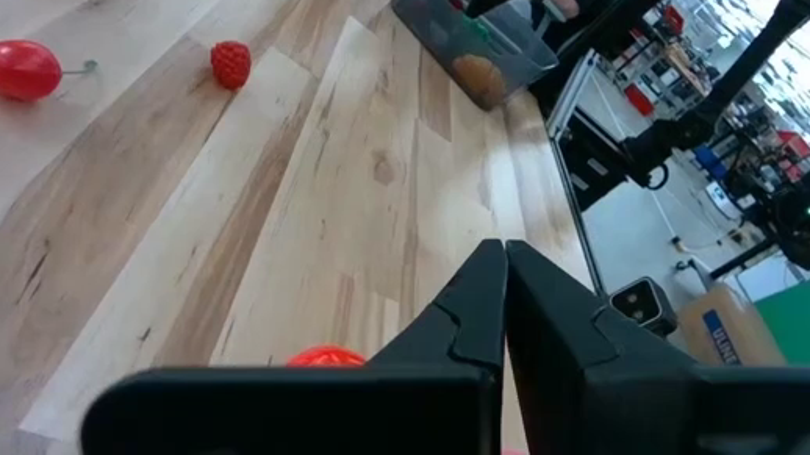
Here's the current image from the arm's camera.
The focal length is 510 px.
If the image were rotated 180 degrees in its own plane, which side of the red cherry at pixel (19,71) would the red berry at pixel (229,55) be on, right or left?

left

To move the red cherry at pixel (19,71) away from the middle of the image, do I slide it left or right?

left

